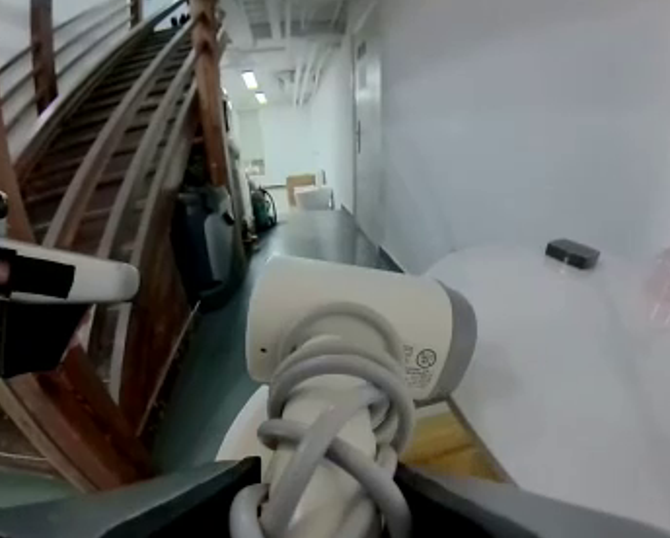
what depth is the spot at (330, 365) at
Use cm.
9.4cm
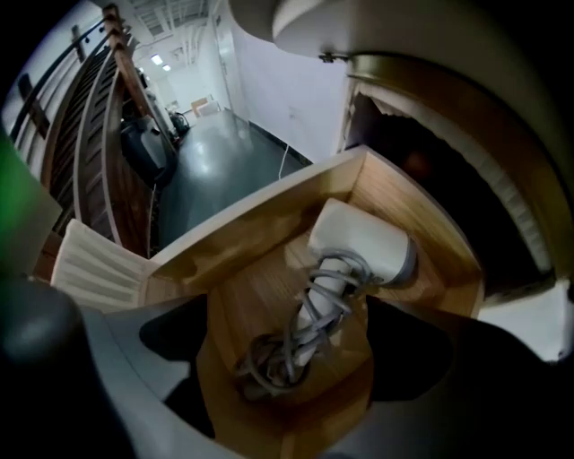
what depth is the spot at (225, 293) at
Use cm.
16.7cm
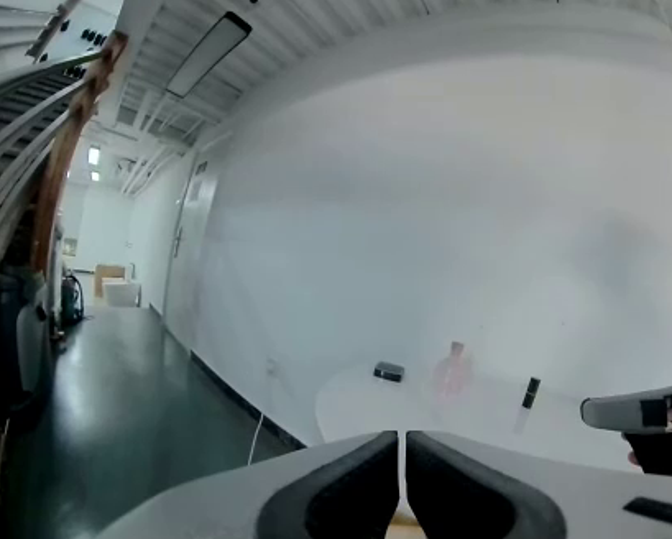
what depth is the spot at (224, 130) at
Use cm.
242.1cm
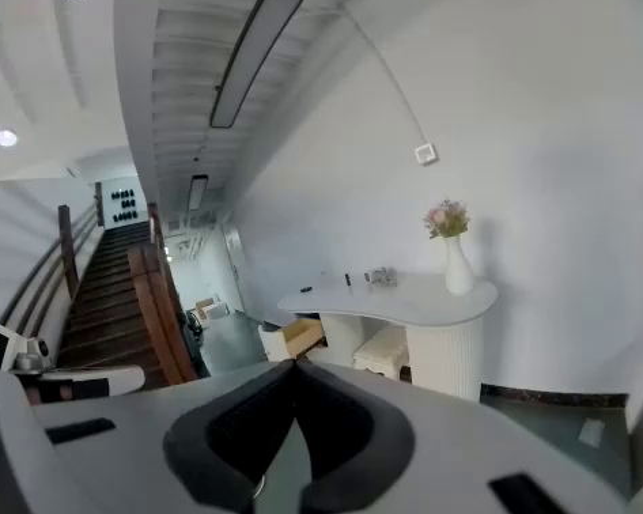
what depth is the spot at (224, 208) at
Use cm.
359.2cm
